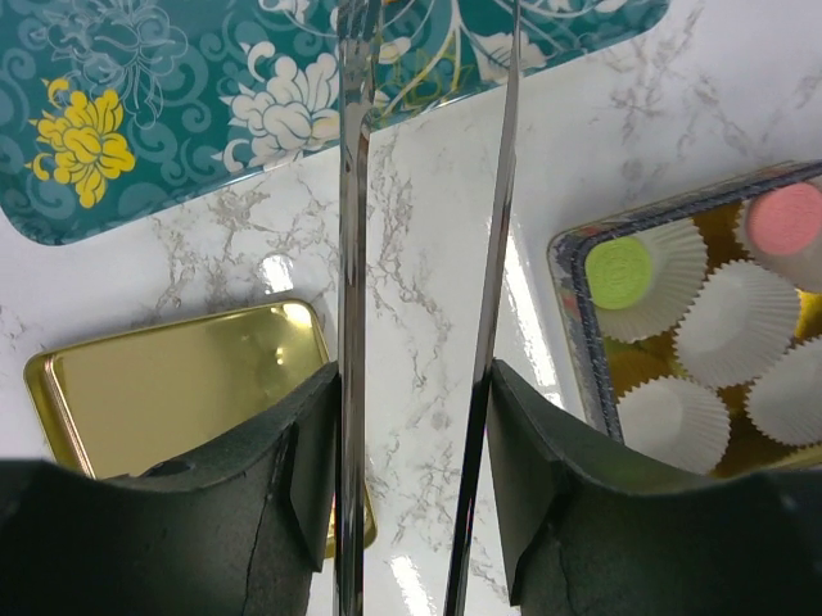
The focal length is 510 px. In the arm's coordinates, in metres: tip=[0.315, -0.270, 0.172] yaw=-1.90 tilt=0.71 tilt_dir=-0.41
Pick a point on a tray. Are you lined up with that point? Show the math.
Tray: pixel (141, 105)
Going straight down, the gripper lands at: (398, 297)
Offset right in the picture: about -0.137 m
Offset up in the picture: about 0.107 m
Picture right, in the arm's axes = (cos(yaw), sin(yaw)) = (cos(-1.90), sin(-1.90)) = (-0.323, -0.946)
Picture up, in the arm's axes = (-sin(yaw), cos(yaw)) = (0.946, -0.323)
Move = offset right * picture right + offset up * picture up = -0.137 * (-0.323, -0.946) + 0.107 * (0.946, -0.323) = (0.145, 0.095) m
New position = tip + move = (0.315, -0.270) + (0.145, 0.095) = (0.460, -0.175) m
Length of the move = sqrt(0.145^2 + 0.095^2) = 0.173 m
Lined up (within 0.02 m)? 0.173 >= 0.02, so no
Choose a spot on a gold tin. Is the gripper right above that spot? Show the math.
Gold tin: pixel (130, 401)
Going straight down, the gripper lands at: (398, 297)
Offset right in the picture: about -0.165 m
Offset up in the picture: about -0.063 m
Picture right, in the arm's axes = (cos(yaw), sin(yaw)) = (cos(-1.90), sin(-1.90)) = (-0.323, -0.946)
Picture up, in the arm's axes = (-sin(yaw), cos(yaw)) = (0.946, -0.323)
Move = offset right * picture right + offset up * picture up = -0.165 * (-0.323, -0.946) + (-0.063) * (0.946, -0.323) = (-0.006, 0.176) m
New position = tip + move = (0.315, -0.270) + (-0.006, 0.176) = (0.309, -0.094) m
Length of the move = sqrt((-0.006)^2 + 0.176^2) = 0.176 m
Lined up (within 0.02 m)? 0.176 >= 0.02, so no
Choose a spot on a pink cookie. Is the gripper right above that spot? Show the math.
Pink cookie: pixel (784, 225)
Going straight down, the gripper lands at: (398, 297)
Offset right in the picture: about 0.231 m
Offset up in the picture: about 0.043 m
Picture right, in the arm's axes = (cos(yaw), sin(yaw)) = (cos(-1.90), sin(-1.90)) = (-0.323, -0.946)
Picture up, in the arm's axes = (-sin(yaw), cos(yaw)) = (0.946, -0.323)
Move = offset right * picture right + offset up * picture up = 0.231 * (-0.323, -0.946) + 0.043 * (0.946, -0.323) = (-0.034, -0.232) m
New position = tip + move = (0.315, -0.270) + (-0.034, -0.232) = (0.281, -0.502) m
Length of the move = sqrt((-0.034)^2 + (-0.232)^2) = 0.234 m
Lined up (within 0.02 m)? 0.234 >= 0.02, so no
